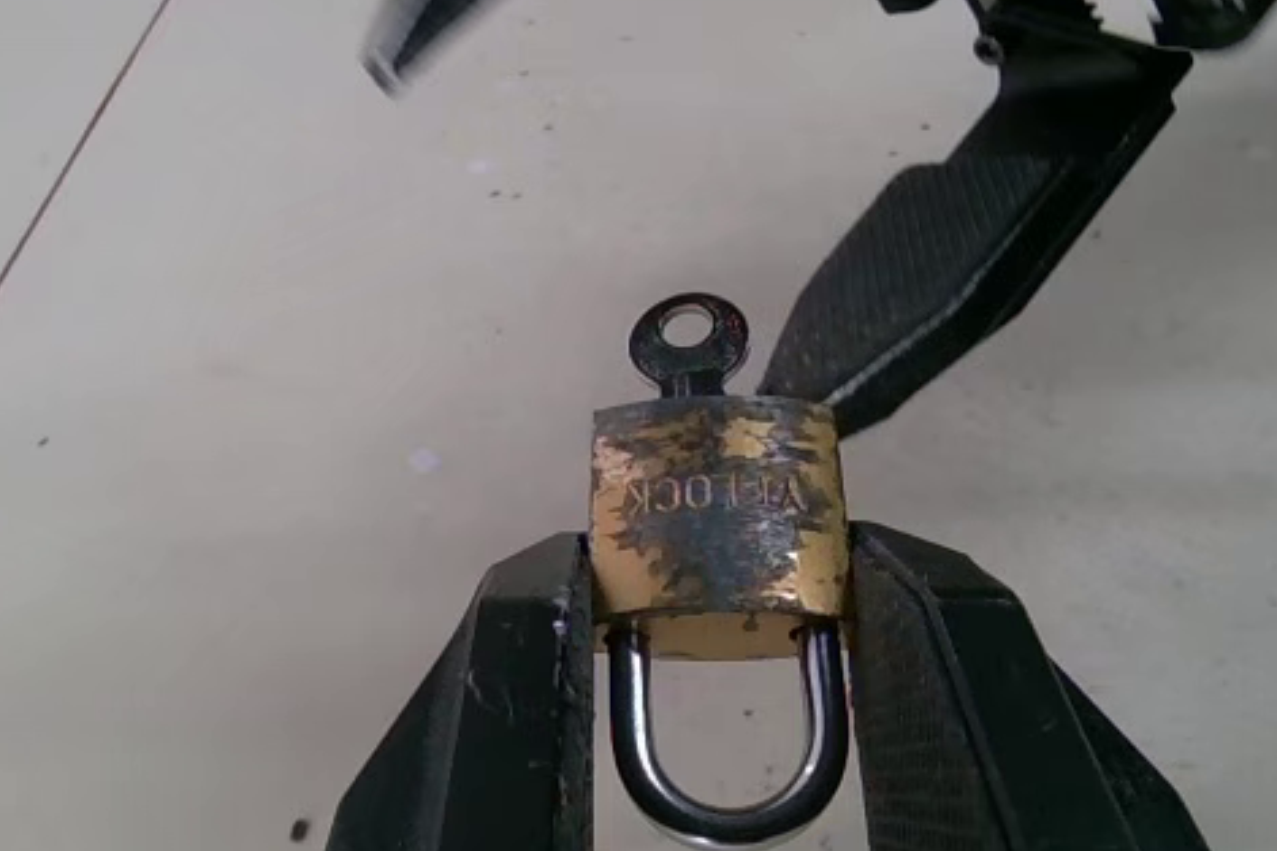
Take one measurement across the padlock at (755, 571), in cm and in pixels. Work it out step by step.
Physical size ≈ 2.3 cm
Opposite edges: (592, 571), (847, 571)
Size in the image = 847 - 592 = 255 px
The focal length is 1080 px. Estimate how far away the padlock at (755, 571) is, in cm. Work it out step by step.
Depth = focal length × physical size / size in the image = 1080 × 2.3 / 255 = 9.7 cm
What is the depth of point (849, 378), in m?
0.12
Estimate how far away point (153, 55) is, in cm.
28.3
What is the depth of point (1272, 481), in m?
0.18
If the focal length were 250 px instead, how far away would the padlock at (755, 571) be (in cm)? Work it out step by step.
Depth = focal length × physical size / size in the image = 250 × 2.3 / 255 = 2.3 cm
